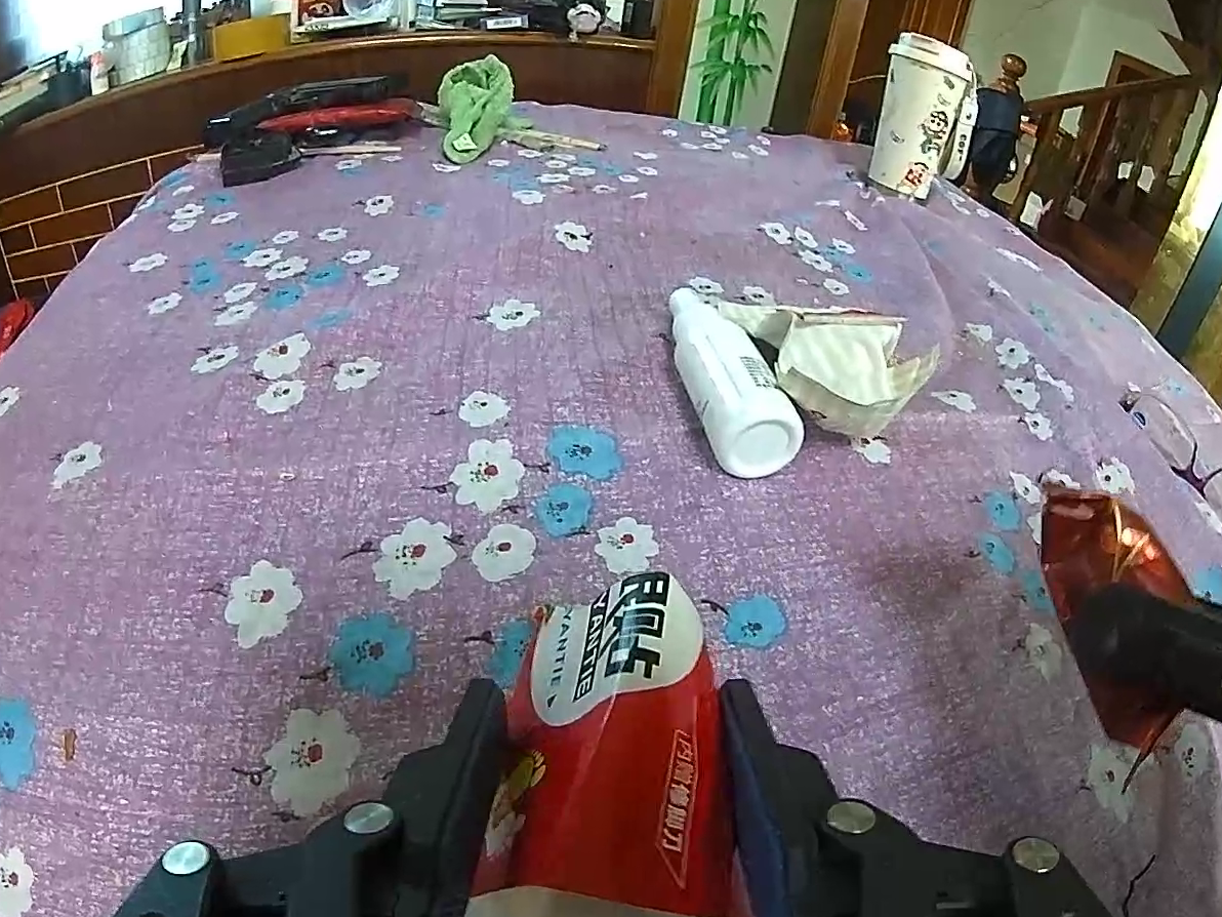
The true width of the white plastic bottle seen at (x=754, y=427) is 1 in.
Of the green cloth seen at (x=474, y=93) and the white plastic bottle seen at (x=754, y=427), the one with the larger depth is the green cloth.
The distance of the white plastic bottle seen at (x=754, y=427) from the paper cup seen at (x=930, y=75) is about 22 in.
